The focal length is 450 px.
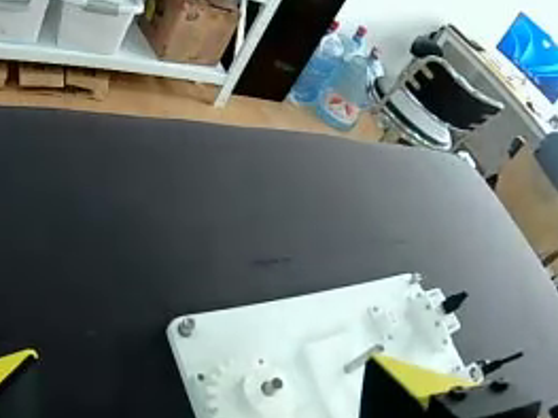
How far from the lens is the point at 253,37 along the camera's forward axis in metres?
1.608

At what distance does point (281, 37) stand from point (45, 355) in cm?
169.0

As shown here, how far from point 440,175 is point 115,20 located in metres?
1.120

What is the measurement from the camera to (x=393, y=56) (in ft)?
8.530

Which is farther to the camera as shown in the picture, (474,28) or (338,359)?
(474,28)

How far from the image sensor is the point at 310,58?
1.927 m

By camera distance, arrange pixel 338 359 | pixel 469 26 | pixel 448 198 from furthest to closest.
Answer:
pixel 469 26 → pixel 448 198 → pixel 338 359

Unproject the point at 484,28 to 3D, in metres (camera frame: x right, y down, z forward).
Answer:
(1.440, -1.179, 2.630)

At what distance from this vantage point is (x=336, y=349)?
34.9cm

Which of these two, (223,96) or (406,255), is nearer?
(406,255)

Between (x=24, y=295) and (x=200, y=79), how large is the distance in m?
1.538

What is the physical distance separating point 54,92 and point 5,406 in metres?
1.549

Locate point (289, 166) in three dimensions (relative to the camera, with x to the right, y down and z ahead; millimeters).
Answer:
(12, -48, 509)

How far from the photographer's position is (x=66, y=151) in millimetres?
344

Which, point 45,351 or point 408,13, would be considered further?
point 408,13

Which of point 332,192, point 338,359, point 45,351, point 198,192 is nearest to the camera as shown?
point 45,351

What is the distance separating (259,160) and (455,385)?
41.4 cm

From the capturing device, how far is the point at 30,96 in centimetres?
130.5

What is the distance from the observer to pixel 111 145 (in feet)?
1.241

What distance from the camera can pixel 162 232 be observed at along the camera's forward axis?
13.62 inches

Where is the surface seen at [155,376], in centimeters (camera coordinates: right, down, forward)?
(-7.6, 10.9, 26.6)

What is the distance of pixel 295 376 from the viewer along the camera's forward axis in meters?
0.317

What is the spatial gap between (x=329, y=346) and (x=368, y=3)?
231.0 centimetres
